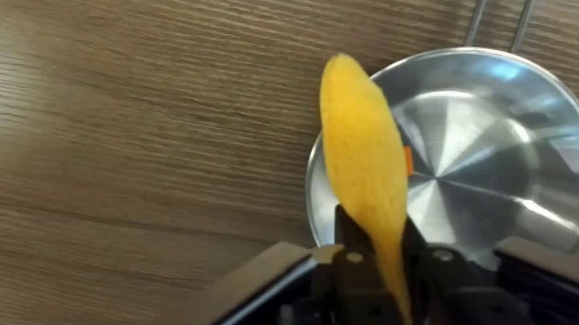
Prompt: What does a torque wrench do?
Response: It tightens a bolt or nut to a set amount of turning force.

Prompt: Checking: how far is the surface at [238, 25] from my camera right now in millimeters? No need to be exact. Spell it out.
Response: Two hundred fifty-one millimetres

Prompt: Find the distance between the surface at [360, 116] and the camera. In millimeters, please. No need to be exact. Spell it out.
Response: One hundred sixty-four millimetres

Prompt: please estimate depth for the surface at [49, 58]
In millimeters, please. No need to be exact. Spell it out.
Response: Two hundred sixty-six millimetres

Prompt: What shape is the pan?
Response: Round

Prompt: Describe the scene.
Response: A long yellow object, possibly a toy vegetable or fruit, is held near the dark jaws of a gripper. Behind it, a shiny metal pan with a wire-like handle sits on a brown wood-grain surface. A small bit of orange shows beside the yellow object.

Prompt: What depth would a depth sensor at the camera report for the shiny silver pan near [484, 168] in millimeters? No need to be exact. Spell it out.
Response: Two hundred forty-four millimetres

